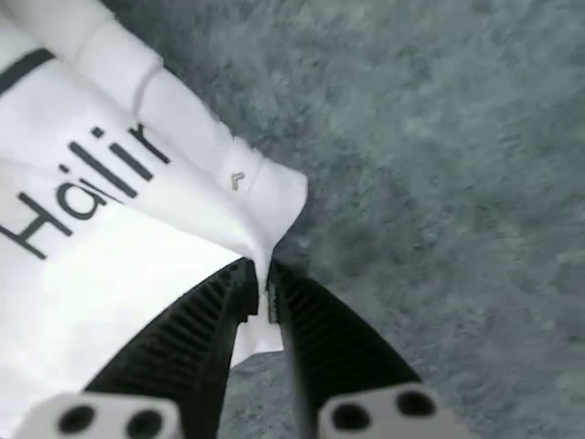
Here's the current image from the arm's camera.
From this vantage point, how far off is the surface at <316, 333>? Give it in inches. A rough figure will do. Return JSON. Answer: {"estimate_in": 4}
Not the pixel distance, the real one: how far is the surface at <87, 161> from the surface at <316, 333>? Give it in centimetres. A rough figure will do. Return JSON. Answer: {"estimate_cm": 8}
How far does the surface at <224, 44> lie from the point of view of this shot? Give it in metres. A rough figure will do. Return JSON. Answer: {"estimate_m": 0.13}
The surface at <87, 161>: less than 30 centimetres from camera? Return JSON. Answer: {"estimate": true}
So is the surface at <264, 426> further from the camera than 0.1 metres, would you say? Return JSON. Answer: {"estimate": true}
